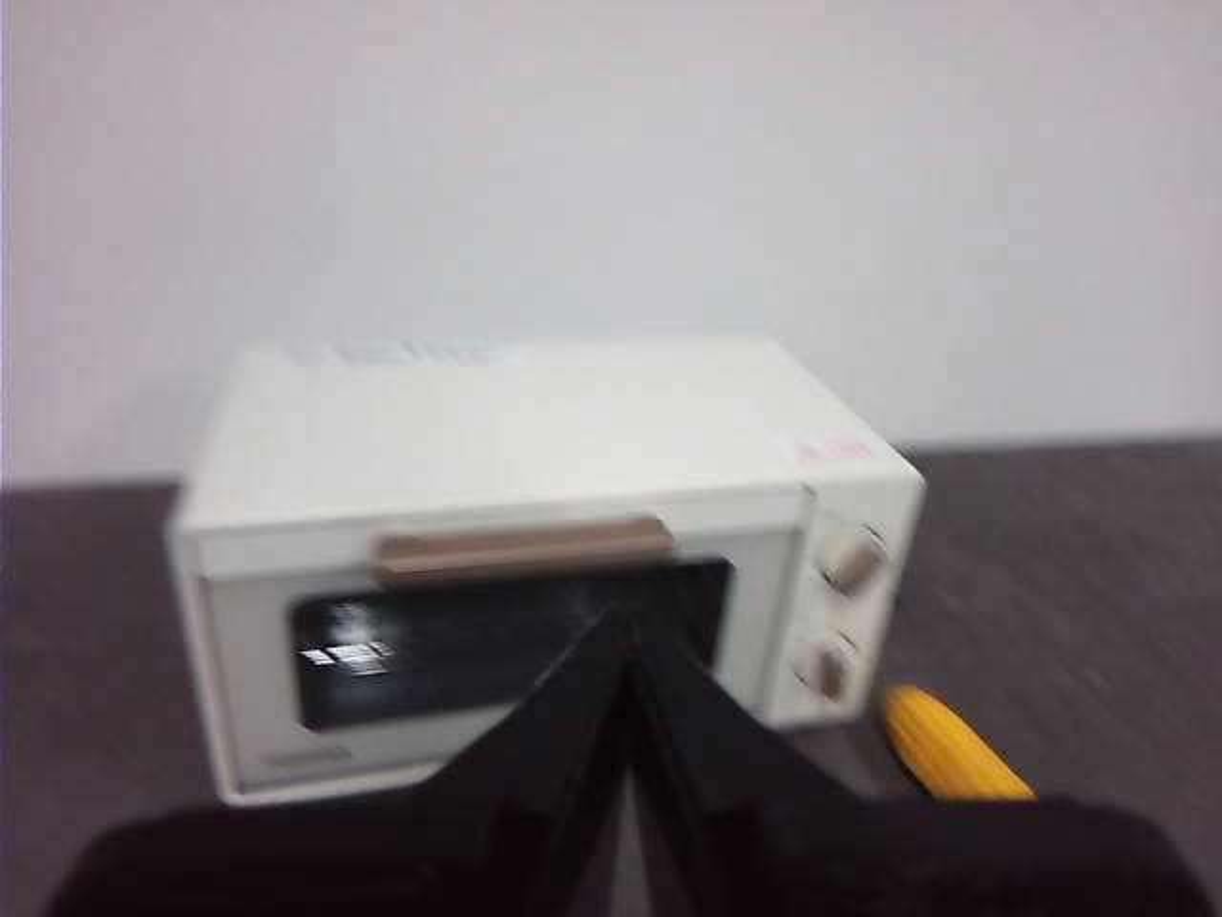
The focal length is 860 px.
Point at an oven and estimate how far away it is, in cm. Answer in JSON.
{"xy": [516, 497], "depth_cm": 39.9}
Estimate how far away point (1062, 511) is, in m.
0.83
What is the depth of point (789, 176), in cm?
77.0
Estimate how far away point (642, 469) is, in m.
0.43
